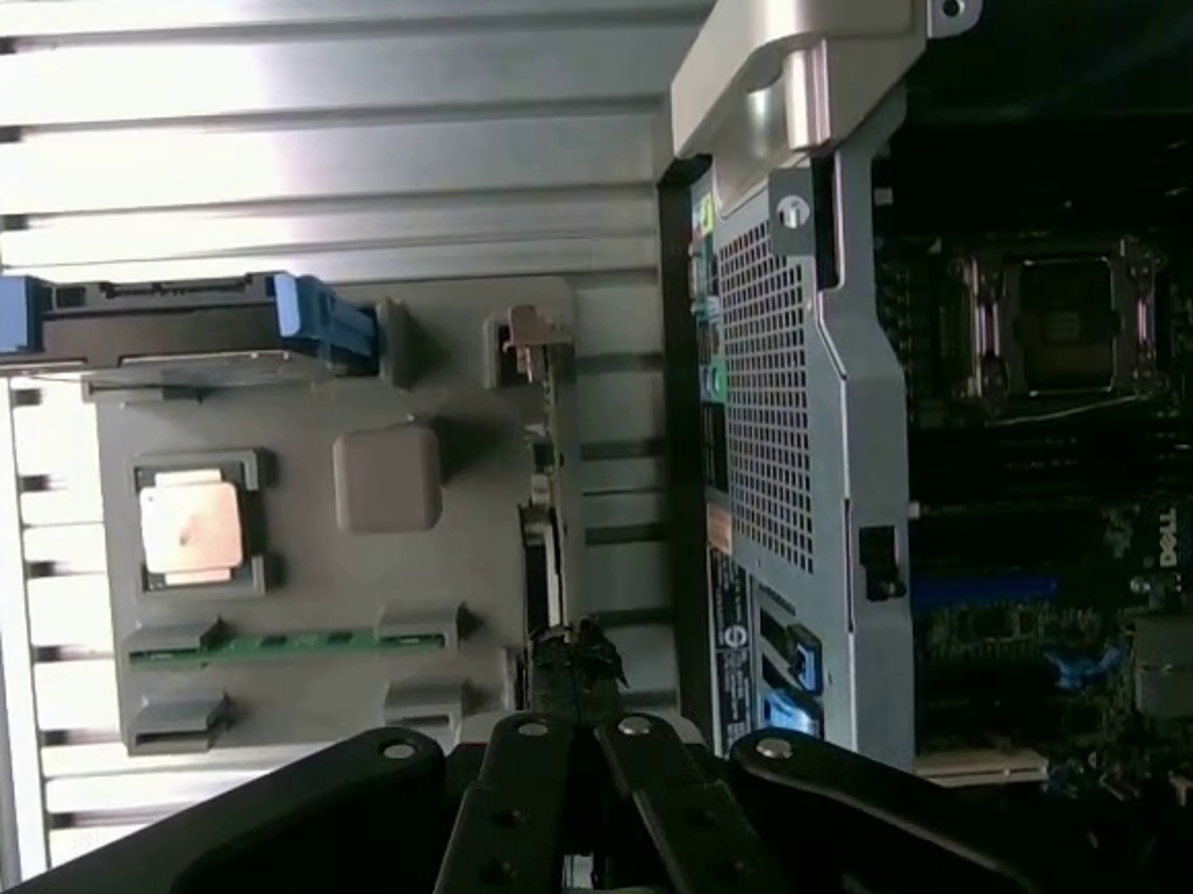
A gripper closing on the CPU socket @ (1053, 318) needs an opening of about 9.5 cm.
The CPU socket @ (1053, 318) is at a depth of 35.9 cm.
